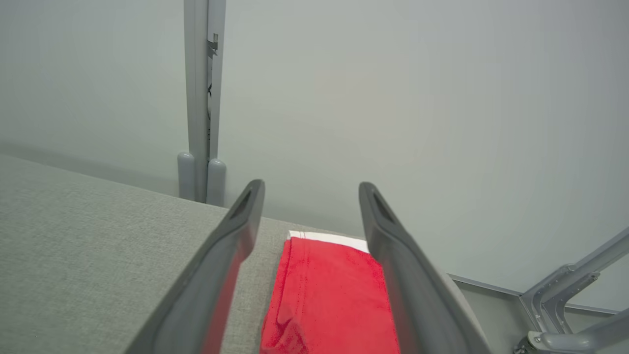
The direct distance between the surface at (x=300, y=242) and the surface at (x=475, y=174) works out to 45.1 centimeters.
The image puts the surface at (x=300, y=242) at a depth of 23.1 centimeters.
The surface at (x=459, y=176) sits 50.4 centimeters from the camera.
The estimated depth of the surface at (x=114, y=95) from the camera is 46.0 centimeters.
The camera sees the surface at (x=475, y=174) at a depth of 49.9 centimeters.
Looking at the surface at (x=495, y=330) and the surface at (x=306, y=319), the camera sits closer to the surface at (x=306, y=319).
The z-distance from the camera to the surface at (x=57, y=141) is 53.4 centimeters.
